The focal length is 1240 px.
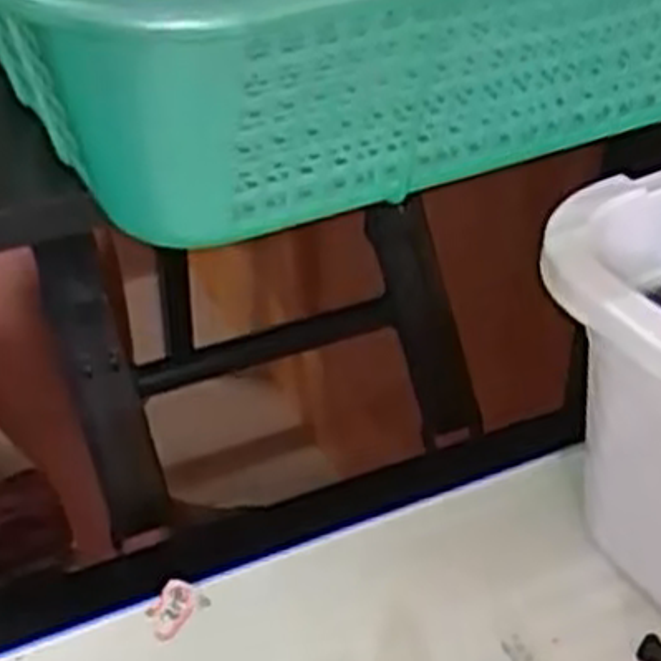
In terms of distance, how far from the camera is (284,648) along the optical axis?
1.309 ft

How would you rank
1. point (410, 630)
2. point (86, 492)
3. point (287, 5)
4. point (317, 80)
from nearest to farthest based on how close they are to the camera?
1. point (287, 5)
2. point (317, 80)
3. point (410, 630)
4. point (86, 492)

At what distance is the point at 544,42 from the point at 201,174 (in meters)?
0.118

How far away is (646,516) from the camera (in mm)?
419

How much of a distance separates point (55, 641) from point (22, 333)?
510 mm

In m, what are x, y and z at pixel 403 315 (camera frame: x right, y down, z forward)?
(0.037, -0.007, 0.627)

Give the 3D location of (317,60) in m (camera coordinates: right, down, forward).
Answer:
(-0.004, -0.077, 0.356)

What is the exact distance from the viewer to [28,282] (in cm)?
81.7

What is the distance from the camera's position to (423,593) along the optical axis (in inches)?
16.44

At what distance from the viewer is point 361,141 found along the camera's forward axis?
0.391 meters

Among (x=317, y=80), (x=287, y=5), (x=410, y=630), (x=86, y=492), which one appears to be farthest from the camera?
(x=86, y=492)

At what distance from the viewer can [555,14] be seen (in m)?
0.389

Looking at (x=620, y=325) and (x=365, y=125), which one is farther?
(x=365, y=125)

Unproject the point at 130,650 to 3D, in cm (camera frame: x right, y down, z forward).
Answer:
(-6.5, 10.4, 40.5)

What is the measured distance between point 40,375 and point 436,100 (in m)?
0.606

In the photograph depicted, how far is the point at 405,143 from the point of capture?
402 millimetres

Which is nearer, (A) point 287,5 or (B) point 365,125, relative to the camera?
(A) point 287,5

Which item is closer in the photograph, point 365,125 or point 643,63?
point 365,125

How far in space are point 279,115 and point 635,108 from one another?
0.154 m

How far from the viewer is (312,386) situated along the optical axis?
146.0cm

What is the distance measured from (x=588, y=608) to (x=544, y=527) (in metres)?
0.037

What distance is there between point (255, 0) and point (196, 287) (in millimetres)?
1330

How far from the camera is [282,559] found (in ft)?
1.420
